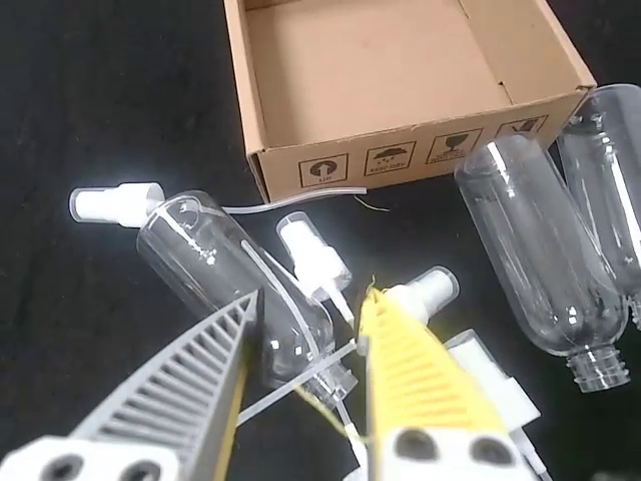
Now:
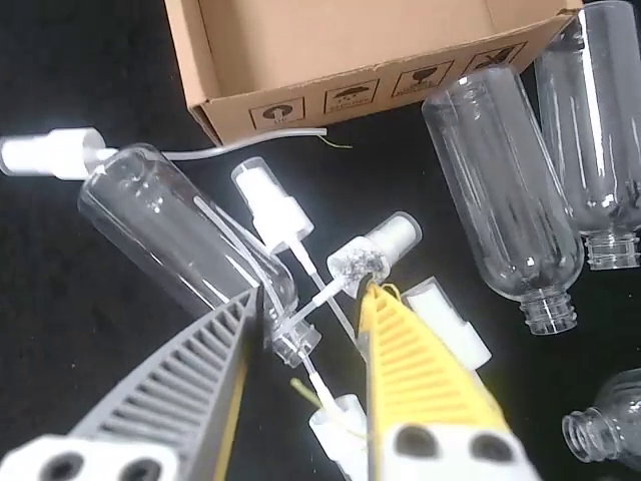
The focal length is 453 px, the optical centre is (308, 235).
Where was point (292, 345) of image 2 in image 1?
[327, 387]
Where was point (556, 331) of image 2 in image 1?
[606, 386]
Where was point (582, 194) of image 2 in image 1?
[618, 253]
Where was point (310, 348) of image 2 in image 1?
[345, 392]
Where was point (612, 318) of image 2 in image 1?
out of view
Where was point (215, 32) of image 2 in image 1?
[271, 116]
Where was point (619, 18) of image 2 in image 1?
[632, 103]
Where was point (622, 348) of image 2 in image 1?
out of view
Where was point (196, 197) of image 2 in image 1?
[244, 241]
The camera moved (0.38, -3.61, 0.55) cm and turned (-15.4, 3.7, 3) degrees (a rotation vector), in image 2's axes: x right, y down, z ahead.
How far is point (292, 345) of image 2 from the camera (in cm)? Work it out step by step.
Same point in image 1: (327, 387)
Lens distortion: small
With the camera's turn undone = (327, 387) rotated by (15.4, -3.7, -3) degrees = (302, 259)
Shift in y = 259 - 345 = -86 px
Pixels from centre = 259 - 235 = 24 px
Depth = (focal length * move down - pixels from centre * move ahead) / shift = (453 * (-3.61) - 24 * 0.55) / (-86) = (-1635.33 - 13.2) / (-86) = -1648.53 / (-86) = 19.2 cm
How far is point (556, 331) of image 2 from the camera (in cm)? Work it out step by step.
Same point in image 1: (606, 386)
Lens distortion: small
With the camera's turn undone = (606, 386) rotated by (15.4, -3.7, -3) degrees = (557, 242)
Shift in y = 242 - 331 = -89 px
Pixels from centre = 242 - 235 = 7 px
Depth = (focal length * move down - pixels from centre * move ahead) / shift = (453 * (-3.61) - 7 * 0.55) / (-89) = (-1635.33 - 3.85) / (-89) = -1639.18 / (-89) = 18.4 cm
